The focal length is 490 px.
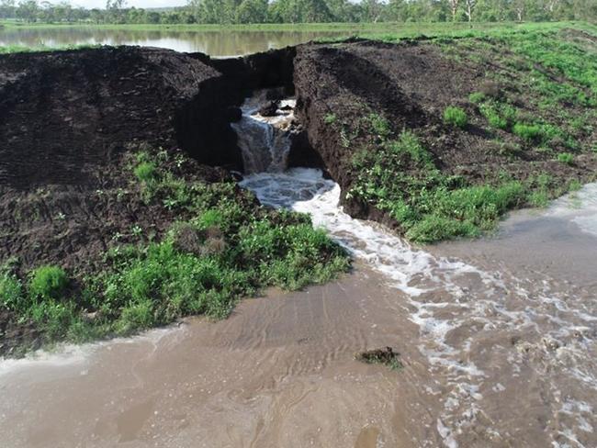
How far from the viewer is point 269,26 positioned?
5984cm

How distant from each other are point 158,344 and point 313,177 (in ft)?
25.9

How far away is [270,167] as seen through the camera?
14812 mm

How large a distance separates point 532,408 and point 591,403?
2.55 feet

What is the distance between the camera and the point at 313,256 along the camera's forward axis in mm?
9656

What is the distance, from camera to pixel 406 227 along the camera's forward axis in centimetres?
1087

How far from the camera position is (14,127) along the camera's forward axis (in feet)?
39.1

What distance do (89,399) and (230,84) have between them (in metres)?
13.5

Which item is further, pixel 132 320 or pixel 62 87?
pixel 62 87

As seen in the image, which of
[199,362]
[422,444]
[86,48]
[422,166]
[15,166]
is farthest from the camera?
[86,48]

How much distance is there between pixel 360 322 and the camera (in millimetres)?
8031

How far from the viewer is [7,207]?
386 inches

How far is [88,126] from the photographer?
493 inches

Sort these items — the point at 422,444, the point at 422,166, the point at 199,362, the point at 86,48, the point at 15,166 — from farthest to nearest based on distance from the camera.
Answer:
the point at 86,48
the point at 422,166
the point at 15,166
the point at 199,362
the point at 422,444

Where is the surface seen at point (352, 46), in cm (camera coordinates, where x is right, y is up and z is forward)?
(219, 726, 2003)

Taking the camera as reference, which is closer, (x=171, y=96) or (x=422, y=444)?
(x=422, y=444)

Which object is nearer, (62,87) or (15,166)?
(15,166)

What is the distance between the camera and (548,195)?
1263cm

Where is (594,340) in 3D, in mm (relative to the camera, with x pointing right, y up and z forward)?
(4489, -1761, 7434)

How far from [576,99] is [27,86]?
19.3 meters

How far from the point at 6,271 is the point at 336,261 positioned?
590cm

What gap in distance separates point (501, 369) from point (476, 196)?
19.0 ft

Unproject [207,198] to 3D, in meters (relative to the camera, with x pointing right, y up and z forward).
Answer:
(-2.03, 0.56, 10.91)
